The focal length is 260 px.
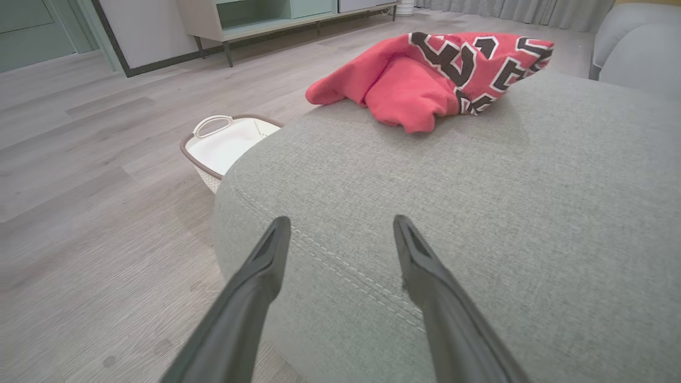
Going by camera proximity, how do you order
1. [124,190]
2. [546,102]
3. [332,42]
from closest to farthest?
[546,102], [124,190], [332,42]

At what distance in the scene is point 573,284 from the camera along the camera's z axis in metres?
0.137

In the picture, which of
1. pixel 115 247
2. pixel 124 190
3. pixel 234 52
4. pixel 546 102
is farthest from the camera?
pixel 234 52

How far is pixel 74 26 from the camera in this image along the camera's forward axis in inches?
69.81

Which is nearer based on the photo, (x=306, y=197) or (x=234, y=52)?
(x=306, y=197)

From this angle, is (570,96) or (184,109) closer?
(570,96)

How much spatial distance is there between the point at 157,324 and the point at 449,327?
59.1 centimetres

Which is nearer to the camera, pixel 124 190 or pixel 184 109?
pixel 124 190

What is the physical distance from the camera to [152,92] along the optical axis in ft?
4.204

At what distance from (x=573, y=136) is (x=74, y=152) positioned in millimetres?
1362

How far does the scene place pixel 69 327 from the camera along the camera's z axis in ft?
1.538

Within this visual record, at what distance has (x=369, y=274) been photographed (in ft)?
0.517

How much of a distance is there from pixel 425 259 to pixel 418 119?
0.162 m

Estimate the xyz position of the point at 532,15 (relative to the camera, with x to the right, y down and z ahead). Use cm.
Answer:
(205.0, -201.4, 266.2)

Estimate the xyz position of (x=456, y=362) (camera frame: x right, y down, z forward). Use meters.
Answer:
(0.026, 0.036, 0.057)

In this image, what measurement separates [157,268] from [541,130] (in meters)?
0.702

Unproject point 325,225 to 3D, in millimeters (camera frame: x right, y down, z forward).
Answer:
(-11, 16, 184)

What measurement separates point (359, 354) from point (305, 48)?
2063 mm

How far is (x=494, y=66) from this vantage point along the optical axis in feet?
0.692

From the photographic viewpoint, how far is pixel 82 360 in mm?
429

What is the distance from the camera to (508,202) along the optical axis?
0.575 feet

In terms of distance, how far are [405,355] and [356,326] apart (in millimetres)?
32

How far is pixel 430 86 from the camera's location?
0.223 m
